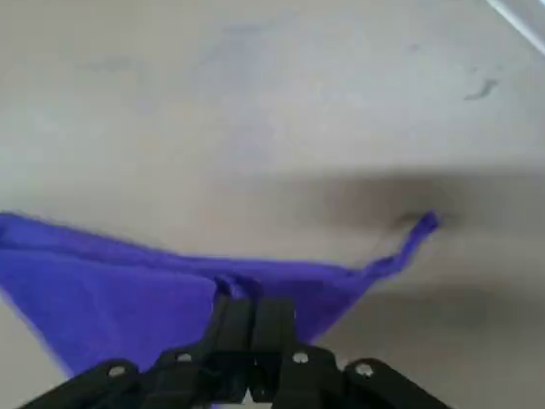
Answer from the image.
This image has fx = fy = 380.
depth of the point at <345, 358>
In cm, please.
=> 20.8 cm.
What is the range offset of the point at <3, 87> behind the point at <352, 73>? In cm, please.
=> 6.6 cm.
Tell me how far into the scene the point at <507, 171> sits, measured from the camera. In cm, please.
=> 16.9 cm.
closer to camera: the point at <224, 381> or the point at <514, 377>?
=> The point at <224, 381>.
